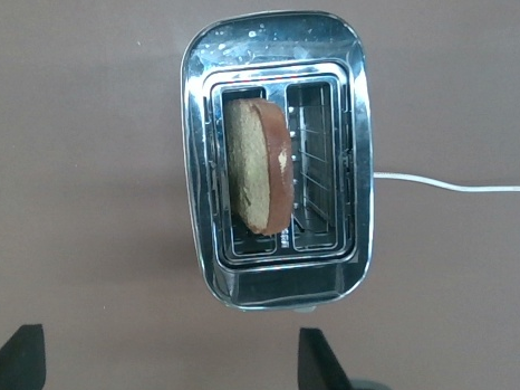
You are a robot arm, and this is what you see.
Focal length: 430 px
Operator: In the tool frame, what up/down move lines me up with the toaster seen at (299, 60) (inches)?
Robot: For the arm to point straight at the toaster seen at (299, 60), its up/down shift in the gripper's frame is 5.2 in up.
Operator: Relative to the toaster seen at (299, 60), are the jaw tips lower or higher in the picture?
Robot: In the picture, the jaw tips appear lower than the toaster seen at (299, 60).
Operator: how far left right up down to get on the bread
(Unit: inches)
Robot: Move 2.1 in to the right and 2.1 in up to align with the bread.
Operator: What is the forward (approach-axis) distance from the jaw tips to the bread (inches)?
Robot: 6.4 in.
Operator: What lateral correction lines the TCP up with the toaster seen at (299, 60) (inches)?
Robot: 3.4 in to the right to line up with the toaster.
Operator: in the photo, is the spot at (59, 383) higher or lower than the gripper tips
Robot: The spot at (59, 383) is lower in the photo.
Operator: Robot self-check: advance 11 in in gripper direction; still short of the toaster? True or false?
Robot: false
